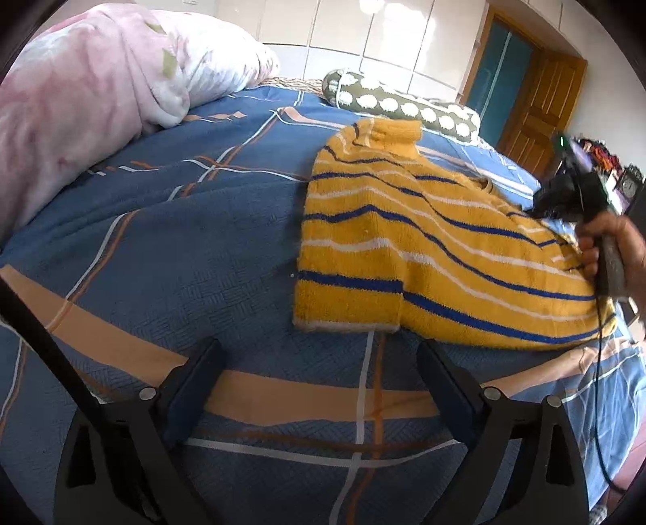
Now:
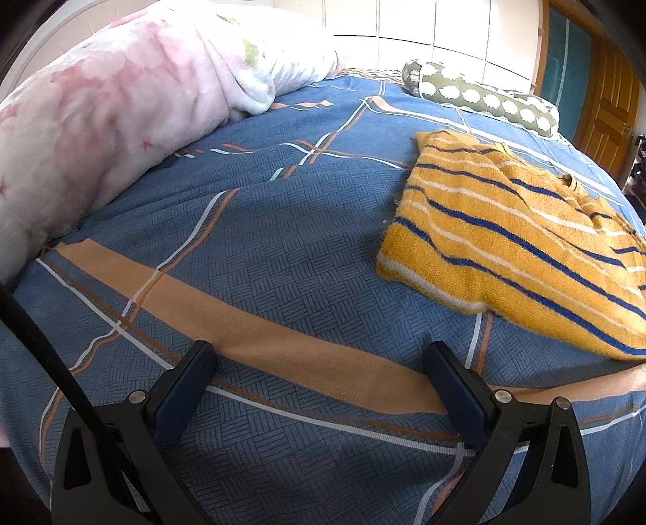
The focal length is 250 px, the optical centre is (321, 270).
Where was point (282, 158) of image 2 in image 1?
[182, 175]
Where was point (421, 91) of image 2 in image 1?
[338, 101]
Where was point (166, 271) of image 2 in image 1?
[74, 300]
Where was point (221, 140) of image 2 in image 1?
[131, 156]
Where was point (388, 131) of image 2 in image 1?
[295, 142]
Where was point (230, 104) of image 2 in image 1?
[143, 118]
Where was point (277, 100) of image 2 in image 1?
[191, 112]
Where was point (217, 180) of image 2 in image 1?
[121, 200]
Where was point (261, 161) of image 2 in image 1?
[163, 179]
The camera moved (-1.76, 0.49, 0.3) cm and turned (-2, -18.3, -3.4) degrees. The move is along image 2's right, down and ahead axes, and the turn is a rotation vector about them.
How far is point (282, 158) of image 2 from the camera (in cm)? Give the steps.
Match in image 1: (182, 175)
Lens distortion: too large to triangulate
Depth by eye: about 20.5 cm
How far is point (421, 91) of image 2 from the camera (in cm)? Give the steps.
Match in image 1: (338, 101)
Lens distortion: too large to triangulate
Depth by eye: about 41.1 cm
